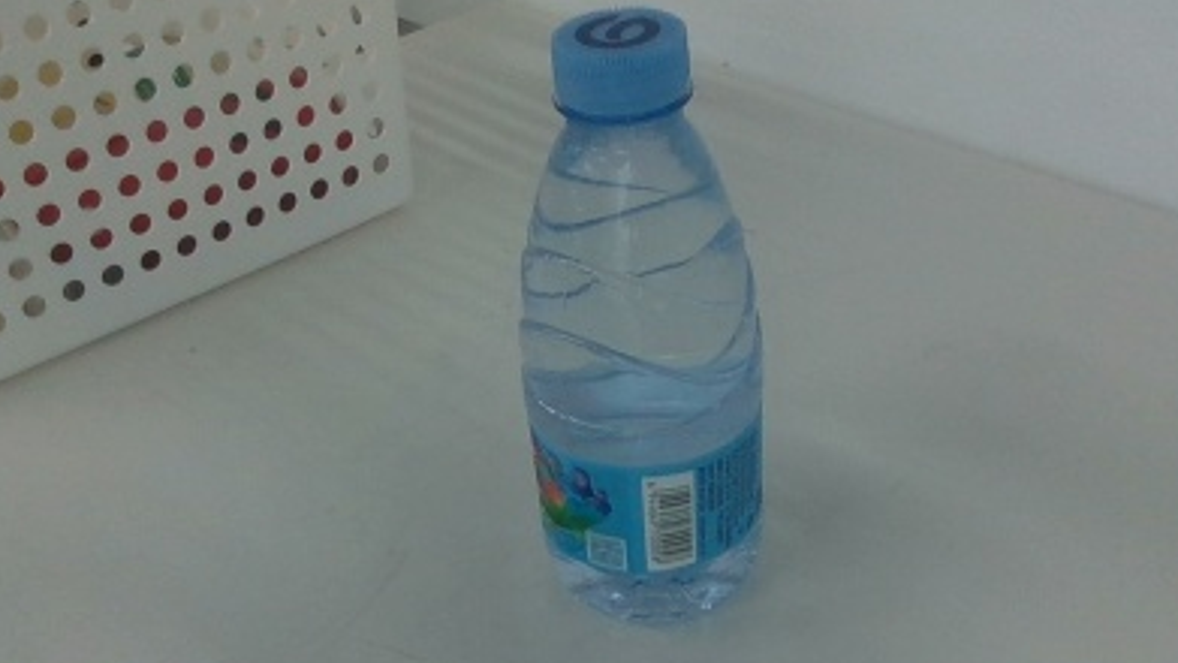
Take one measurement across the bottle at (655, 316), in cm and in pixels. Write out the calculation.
True size ≈ 5.8 cm
Edges: (522, 316), (757, 316)
Apparent size = 757 − 522 = 235 px
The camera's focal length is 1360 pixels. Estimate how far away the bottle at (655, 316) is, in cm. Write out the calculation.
Distance = focal length × true size / apparent size = 1360 × 5.8 / 235 = 33.6 cm
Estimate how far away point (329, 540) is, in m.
0.441
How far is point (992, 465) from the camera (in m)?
0.451
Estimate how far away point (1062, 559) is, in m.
0.415
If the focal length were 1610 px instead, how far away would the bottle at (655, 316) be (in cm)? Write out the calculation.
Distance = focal length × true size / apparent size = 1610 × 5.8 / 235 = 39.7 cm
